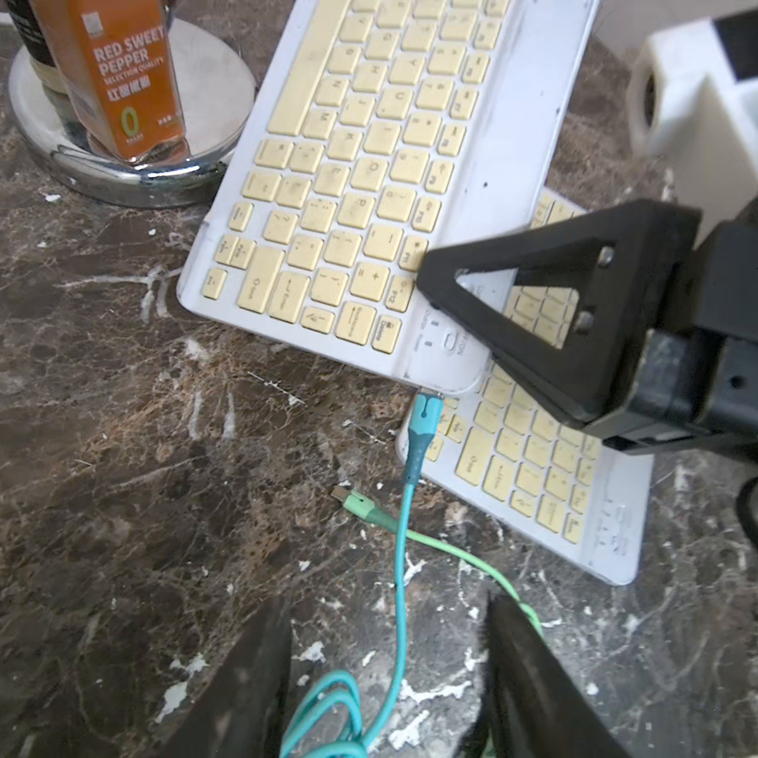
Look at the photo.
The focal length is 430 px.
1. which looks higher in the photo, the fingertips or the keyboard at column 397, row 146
the keyboard at column 397, row 146
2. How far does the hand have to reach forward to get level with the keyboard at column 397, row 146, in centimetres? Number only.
14.4
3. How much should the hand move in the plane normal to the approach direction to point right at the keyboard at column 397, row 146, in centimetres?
right: 0.5 and up: 8.9
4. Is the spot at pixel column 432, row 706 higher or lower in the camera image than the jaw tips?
lower
